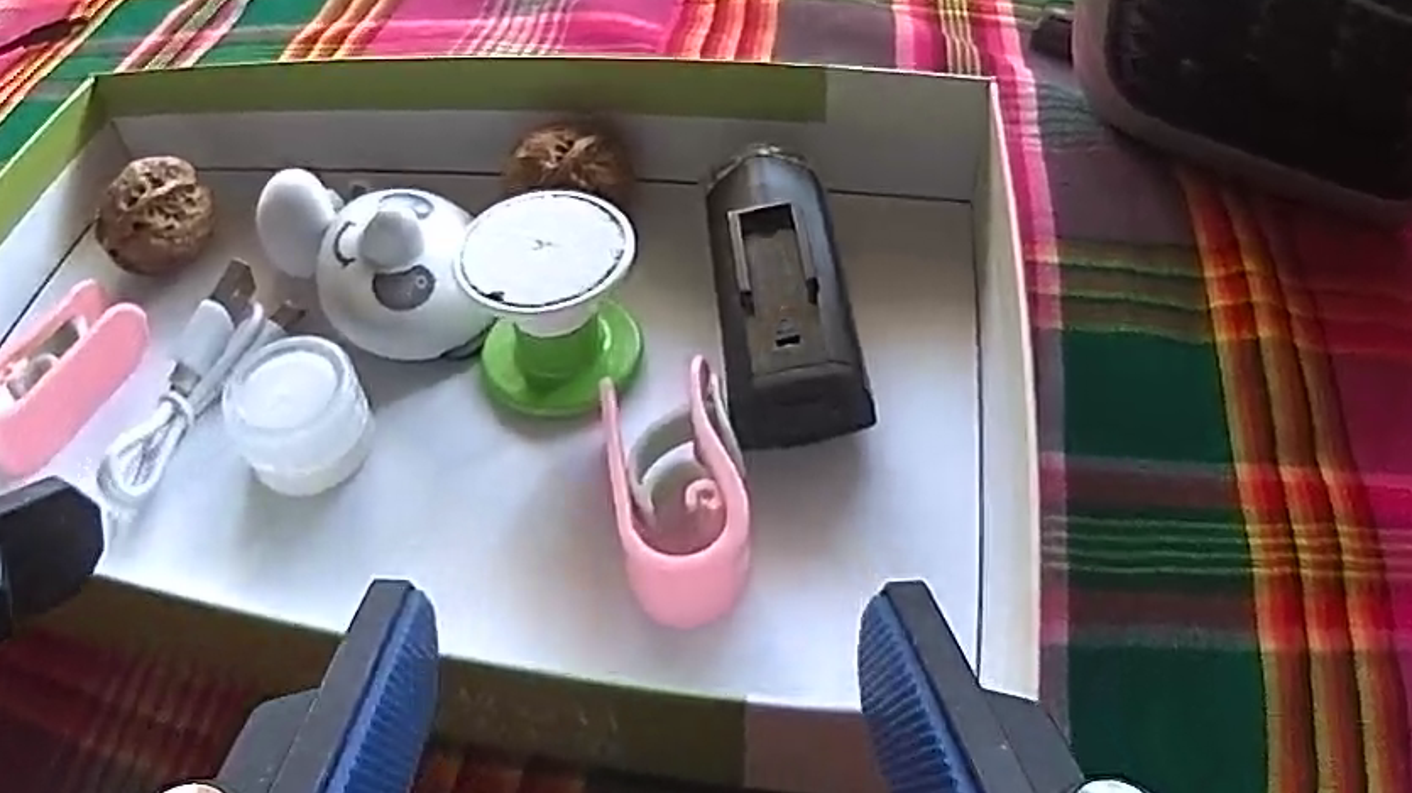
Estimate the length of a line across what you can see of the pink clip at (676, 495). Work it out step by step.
Real span ≈ 2.2 cm
Edges: (614, 508), (745, 481)
Apparent span = √((745 − 614)² + (508 − 481)²) = 134 px
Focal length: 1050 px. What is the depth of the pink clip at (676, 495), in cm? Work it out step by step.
Depth = focal length × real span / apparent span = 1050 × 2.2 / 134 = 17.2 cm
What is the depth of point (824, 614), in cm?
17.0
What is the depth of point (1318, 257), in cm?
21.7
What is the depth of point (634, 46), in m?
0.302
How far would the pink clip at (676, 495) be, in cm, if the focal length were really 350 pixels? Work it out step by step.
Depth = focal length × real span / apparent span = 350 × 2.2 / 134 = 5.7 cm
